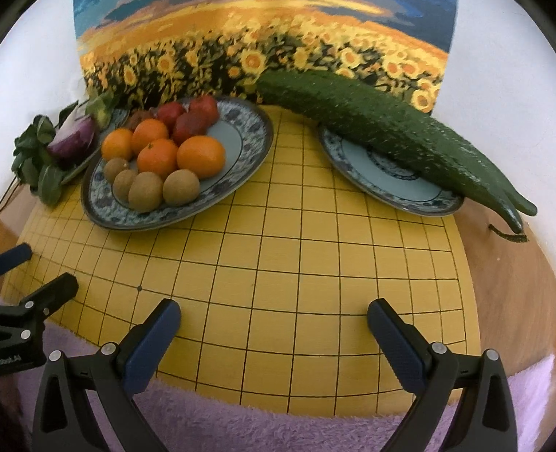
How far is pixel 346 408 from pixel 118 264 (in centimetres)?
16.3

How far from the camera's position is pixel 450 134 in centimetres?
13.7

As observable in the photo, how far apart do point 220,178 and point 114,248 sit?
0.304ft

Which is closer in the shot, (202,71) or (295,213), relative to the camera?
(295,213)

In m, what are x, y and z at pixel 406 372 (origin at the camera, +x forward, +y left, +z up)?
(0.059, -0.048, -0.053)

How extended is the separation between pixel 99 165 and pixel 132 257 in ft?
0.373

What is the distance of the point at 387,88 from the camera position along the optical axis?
0.195 metres

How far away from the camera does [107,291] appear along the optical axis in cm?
11.0

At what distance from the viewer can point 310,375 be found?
0.301 feet

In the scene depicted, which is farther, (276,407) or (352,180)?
(352,180)

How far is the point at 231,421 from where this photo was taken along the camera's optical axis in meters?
0.073

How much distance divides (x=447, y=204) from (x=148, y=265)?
22.3 cm

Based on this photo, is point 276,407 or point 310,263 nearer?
point 276,407

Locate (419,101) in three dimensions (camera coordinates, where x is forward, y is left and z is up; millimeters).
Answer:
(195, -167, 150)

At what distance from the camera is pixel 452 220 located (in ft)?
0.484

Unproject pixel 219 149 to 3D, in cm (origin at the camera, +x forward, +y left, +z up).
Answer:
(14.0, 3.9, 5.2)

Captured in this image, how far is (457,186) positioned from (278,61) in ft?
0.701

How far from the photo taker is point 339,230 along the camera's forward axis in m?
0.139

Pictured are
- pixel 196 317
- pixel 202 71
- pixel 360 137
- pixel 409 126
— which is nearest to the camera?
pixel 196 317

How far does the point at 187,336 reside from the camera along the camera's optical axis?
0.101m

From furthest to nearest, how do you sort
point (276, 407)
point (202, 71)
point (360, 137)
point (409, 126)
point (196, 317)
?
point (202, 71), point (360, 137), point (409, 126), point (196, 317), point (276, 407)

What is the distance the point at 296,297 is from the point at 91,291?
13.8 cm

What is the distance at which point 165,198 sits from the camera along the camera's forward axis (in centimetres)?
12.9
